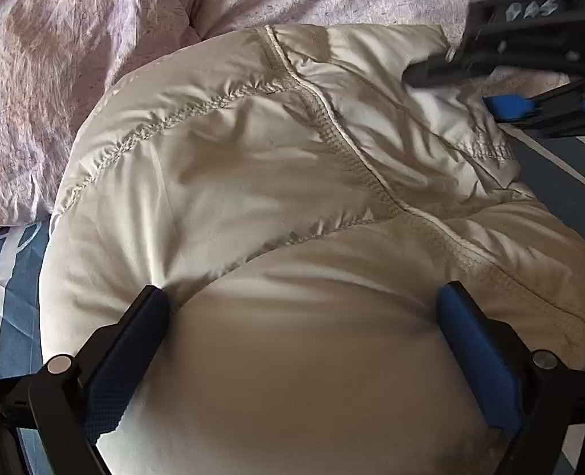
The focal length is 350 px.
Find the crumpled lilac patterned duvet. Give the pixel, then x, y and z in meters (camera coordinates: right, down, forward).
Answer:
[78, 40], at (-0.210, -0.182, 0.253)

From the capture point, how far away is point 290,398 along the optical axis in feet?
0.315

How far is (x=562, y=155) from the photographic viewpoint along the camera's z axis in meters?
0.362

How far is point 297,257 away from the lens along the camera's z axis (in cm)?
11.8

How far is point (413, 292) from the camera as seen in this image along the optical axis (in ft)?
0.372

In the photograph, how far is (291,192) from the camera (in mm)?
127

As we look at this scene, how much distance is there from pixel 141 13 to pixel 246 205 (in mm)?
266

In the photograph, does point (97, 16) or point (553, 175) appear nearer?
point (97, 16)

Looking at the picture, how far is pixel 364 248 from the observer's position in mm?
120

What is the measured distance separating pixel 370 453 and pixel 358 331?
39 millimetres

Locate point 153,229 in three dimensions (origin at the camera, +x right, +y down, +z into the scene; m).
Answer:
(-0.053, -0.002, 0.127)

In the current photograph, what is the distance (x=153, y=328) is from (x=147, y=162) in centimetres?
7.0

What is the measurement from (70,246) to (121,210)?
34mm

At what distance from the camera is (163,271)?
0.123m

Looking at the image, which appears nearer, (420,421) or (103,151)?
(420,421)

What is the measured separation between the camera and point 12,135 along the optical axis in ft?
0.815

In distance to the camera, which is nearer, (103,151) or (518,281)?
(518,281)

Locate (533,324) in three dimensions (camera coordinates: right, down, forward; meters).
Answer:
(0.085, 0.034, 0.102)
